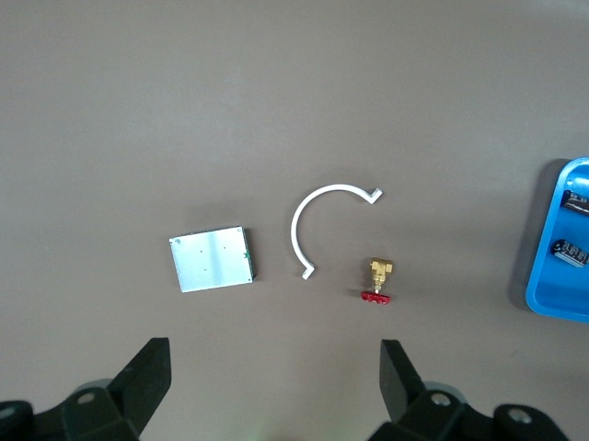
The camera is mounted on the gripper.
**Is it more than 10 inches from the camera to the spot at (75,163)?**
Yep.

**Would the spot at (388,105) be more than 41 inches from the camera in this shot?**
Nope.

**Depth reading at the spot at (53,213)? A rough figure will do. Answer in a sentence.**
That's 26 inches.

